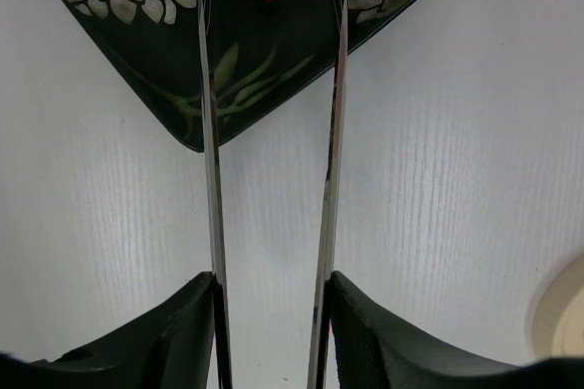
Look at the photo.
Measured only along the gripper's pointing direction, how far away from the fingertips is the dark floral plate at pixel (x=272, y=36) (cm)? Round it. 13
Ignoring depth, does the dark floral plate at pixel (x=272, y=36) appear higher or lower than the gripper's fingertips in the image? higher
